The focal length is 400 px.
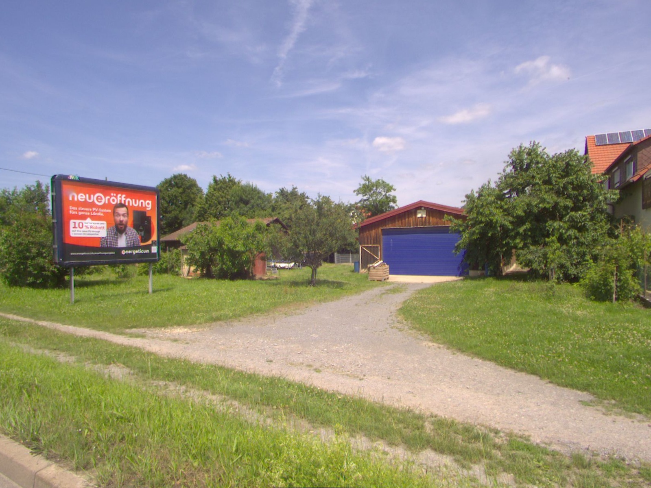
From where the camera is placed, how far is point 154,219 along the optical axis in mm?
15622

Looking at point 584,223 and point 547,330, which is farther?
point 584,223

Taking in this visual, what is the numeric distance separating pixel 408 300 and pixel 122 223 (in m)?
10.7

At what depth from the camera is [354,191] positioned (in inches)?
2417

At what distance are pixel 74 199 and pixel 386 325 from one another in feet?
35.2

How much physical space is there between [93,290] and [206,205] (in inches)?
1505

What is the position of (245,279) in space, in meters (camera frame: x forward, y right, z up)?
(22.94, -4.66, -1.96)

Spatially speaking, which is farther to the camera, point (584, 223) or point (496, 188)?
point (496, 188)

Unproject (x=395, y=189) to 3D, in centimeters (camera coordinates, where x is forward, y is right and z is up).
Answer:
(6210, 1070, 813)

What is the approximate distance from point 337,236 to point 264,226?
417cm

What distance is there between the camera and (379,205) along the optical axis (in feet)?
195

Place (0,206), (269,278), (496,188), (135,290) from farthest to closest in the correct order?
(0,206) → (269,278) → (496,188) → (135,290)

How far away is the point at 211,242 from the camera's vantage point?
22.1 m

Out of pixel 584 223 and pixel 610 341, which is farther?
pixel 584 223

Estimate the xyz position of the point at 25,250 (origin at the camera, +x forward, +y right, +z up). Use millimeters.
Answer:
(17159, -13135, -267)

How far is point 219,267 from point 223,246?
236 centimetres

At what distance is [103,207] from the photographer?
45.3 ft

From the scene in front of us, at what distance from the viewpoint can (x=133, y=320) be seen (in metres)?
10.4

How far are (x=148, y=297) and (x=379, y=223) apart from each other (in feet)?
60.0

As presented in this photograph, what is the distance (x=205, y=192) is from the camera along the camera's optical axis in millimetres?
64817

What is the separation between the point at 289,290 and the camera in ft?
55.9

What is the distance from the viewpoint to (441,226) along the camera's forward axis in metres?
26.9

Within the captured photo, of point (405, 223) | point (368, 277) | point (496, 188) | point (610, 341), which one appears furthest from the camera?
point (405, 223)
